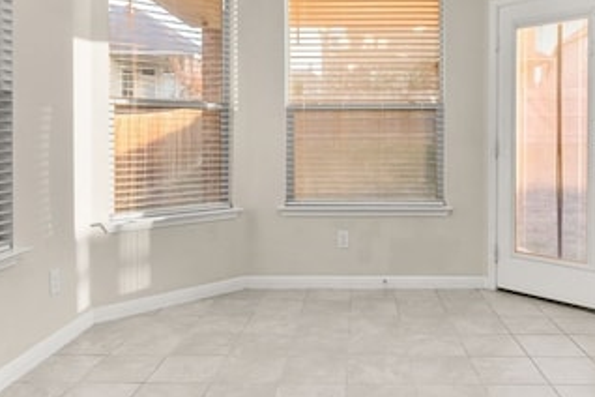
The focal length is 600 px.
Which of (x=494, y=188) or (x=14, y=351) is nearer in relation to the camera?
(x=14, y=351)

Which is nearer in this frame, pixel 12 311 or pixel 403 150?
pixel 12 311

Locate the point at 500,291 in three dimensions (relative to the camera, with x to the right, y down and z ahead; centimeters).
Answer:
(142, 64, 412)

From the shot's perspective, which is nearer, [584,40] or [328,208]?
[584,40]

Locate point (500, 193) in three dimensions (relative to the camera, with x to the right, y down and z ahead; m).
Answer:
(1.41, -0.04, 4.05)

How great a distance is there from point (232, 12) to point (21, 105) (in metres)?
1.72

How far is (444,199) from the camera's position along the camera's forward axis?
13.8ft

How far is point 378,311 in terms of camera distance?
3731 mm

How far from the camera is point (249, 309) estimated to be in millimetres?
3837

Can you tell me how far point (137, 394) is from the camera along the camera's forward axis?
2659 millimetres

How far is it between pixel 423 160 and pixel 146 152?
188cm

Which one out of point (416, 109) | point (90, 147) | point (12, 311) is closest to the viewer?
point (12, 311)

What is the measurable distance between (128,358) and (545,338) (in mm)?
2157

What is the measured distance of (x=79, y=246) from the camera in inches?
136

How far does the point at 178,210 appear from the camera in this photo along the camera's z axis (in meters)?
3.95

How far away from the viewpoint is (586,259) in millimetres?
3626

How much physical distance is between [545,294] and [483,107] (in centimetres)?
133

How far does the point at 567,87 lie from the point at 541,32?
1.36ft

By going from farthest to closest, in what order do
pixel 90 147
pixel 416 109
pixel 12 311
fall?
pixel 416 109 → pixel 90 147 → pixel 12 311

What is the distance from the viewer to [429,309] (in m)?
3.75

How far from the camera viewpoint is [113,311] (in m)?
3.71

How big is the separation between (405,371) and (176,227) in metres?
1.81

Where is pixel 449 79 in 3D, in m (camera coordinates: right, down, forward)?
(1.08, -0.84, 4.09)
